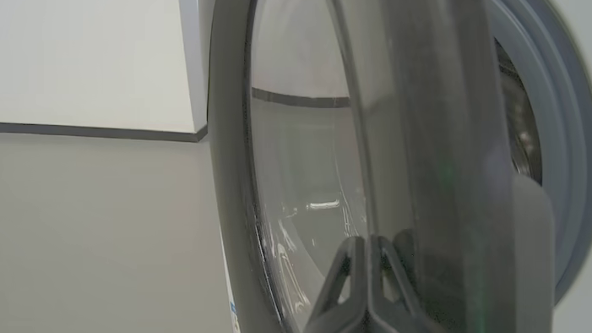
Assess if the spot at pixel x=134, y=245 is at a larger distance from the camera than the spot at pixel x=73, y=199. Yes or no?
no
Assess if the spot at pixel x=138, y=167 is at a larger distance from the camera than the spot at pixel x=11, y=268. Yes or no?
yes
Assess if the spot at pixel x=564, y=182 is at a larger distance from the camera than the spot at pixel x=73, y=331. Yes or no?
no
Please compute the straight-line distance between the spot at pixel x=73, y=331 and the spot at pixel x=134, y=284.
5.4 inches
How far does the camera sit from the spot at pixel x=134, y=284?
33.7 inches
